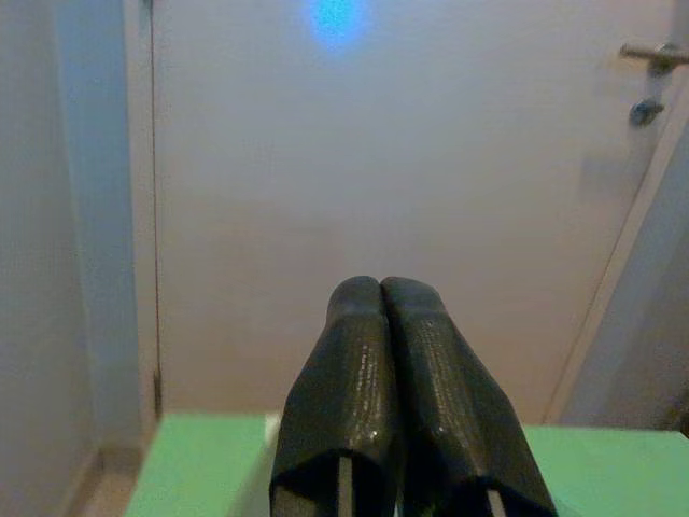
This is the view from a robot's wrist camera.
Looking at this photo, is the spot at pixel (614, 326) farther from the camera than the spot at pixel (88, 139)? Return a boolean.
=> True
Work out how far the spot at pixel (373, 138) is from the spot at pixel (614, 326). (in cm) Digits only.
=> 66.7
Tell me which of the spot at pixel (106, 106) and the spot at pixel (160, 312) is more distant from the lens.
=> spot at pixel (160, 312)
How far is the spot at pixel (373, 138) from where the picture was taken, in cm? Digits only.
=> 71.8
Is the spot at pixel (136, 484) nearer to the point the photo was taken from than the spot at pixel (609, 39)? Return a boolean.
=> True
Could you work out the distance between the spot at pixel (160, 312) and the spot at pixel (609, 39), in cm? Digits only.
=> 89.1
